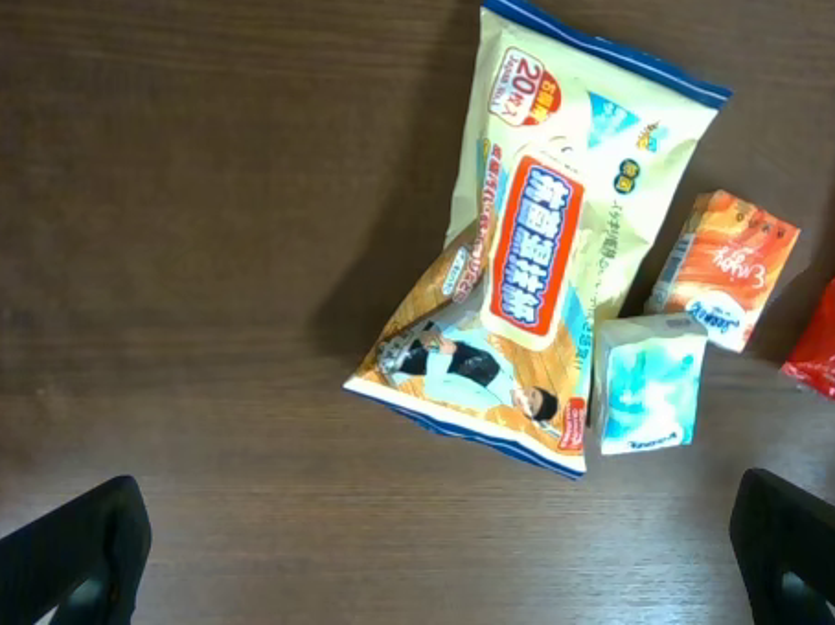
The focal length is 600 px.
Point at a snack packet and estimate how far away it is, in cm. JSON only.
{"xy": [587, 116], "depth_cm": 30.3}
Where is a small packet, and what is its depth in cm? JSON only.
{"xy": [727, 260], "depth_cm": 31.8}
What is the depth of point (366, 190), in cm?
32.6
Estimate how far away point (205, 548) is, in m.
0.336
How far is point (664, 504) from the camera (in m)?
0.358
